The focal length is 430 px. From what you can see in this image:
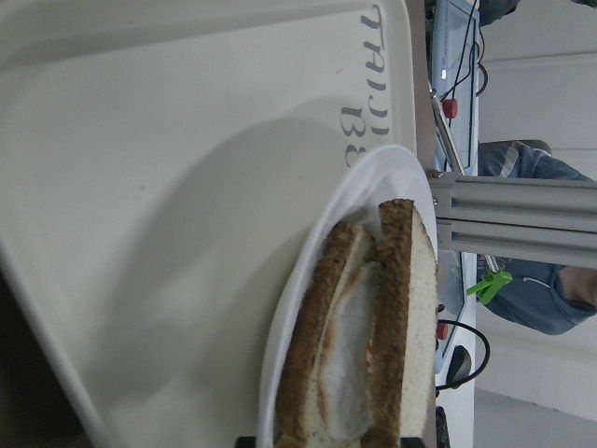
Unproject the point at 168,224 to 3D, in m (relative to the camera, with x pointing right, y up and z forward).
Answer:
(-0.044, 0.001, 0.148)

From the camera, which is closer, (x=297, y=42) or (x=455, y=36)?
(x=297, y=42)

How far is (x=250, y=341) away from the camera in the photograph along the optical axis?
192mm

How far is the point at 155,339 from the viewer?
0.15 m

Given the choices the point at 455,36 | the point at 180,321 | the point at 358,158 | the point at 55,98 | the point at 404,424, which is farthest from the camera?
the point at 455,36

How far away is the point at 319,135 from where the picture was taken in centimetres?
22.4

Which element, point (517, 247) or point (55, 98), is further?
point (517, 247)

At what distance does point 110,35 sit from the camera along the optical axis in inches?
4.83

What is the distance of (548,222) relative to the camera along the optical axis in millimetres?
331

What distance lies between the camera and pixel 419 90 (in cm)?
33.6

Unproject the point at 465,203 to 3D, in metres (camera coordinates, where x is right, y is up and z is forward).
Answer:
(0.140, 0.020, 0.364)

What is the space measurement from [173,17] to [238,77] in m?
0.04

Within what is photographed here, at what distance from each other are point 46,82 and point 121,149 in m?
0.03

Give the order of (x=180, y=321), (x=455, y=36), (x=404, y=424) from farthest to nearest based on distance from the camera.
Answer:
(x=455, y=36), (x=404, y=424), (x=180, y=321)

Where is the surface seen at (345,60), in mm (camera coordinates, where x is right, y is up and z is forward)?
(26, 91, 238)

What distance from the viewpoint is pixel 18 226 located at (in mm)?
106

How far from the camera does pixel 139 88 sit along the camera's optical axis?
0.13m

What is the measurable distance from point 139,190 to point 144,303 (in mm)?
37

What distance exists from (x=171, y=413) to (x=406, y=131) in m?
0.24

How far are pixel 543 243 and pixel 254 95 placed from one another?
10.73 inches

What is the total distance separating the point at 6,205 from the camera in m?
0.10

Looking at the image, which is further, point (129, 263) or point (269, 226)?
point (269, 226)

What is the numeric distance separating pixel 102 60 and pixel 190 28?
3.7 centimetres
